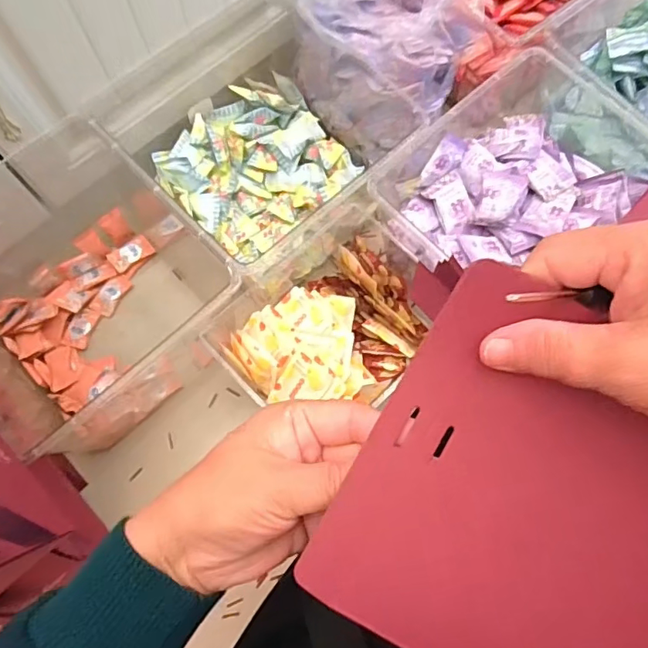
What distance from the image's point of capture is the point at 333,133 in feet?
2.572

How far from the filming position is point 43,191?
69.0cm

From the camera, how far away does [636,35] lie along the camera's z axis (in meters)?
0.751

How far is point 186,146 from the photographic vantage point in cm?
74.5

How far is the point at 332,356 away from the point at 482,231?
25.7 centimetres

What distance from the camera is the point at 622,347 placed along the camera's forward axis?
0.187m

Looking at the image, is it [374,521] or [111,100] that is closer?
[374,521]

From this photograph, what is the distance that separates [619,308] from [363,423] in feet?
0.390

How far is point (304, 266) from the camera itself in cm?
76.2

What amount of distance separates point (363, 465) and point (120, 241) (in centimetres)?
65.6

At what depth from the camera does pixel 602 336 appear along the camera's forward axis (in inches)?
7.71

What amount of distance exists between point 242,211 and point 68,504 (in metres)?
0.452

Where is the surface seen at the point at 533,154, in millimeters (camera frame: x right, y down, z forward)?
(264, -211, 668)

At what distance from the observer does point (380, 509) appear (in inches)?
8.94

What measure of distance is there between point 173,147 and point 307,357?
35.8cm

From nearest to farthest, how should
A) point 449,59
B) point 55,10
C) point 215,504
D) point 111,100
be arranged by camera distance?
1. point 215,504
2. point 55,10
3. point 111,100
4. point 449,59

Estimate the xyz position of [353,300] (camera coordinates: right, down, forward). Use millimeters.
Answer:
(38, -29, 674)

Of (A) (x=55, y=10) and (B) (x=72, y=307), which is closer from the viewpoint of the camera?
(A) (x=55, y=10)

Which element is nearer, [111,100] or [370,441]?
[370,441]

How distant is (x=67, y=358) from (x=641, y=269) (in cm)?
71.0

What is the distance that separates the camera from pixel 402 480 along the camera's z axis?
22.9 cm

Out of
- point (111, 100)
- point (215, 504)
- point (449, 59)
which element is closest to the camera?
point (215, 504)

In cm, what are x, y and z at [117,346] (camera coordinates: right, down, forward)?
(-28.9, 3.4, 74.4)
